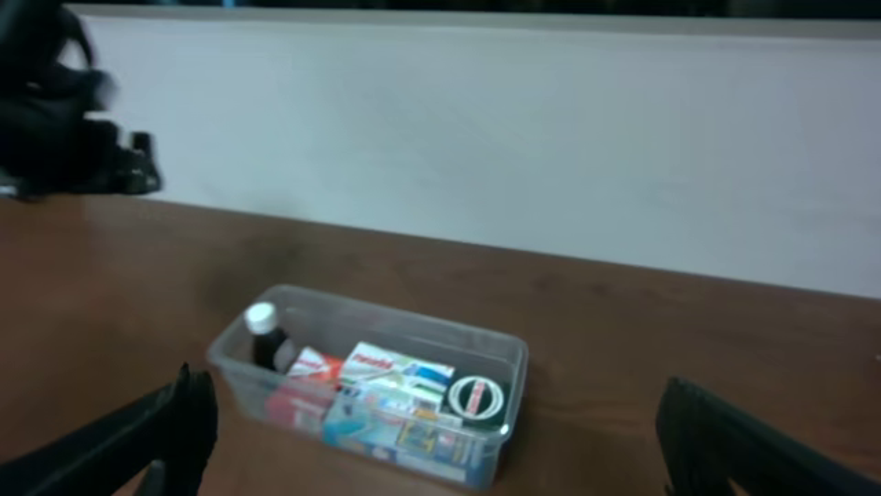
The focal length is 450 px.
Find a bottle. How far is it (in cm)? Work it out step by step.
Position in the image: (273, 346)
Opposite edges: (253, 340), (285, 334)
Apparent size = sqrt((285 - 253)^2 + (340 - 334)^2) = 33 px
Actual size: about 3.5 cm
Depth = focal length * actual size / apparent size = 450 * 3.5 / 33 = 47.7 cm
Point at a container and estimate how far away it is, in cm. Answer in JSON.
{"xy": [450, 452], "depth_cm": 41.4}
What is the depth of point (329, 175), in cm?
82.4
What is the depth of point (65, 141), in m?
0.382
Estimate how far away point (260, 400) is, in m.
0.474
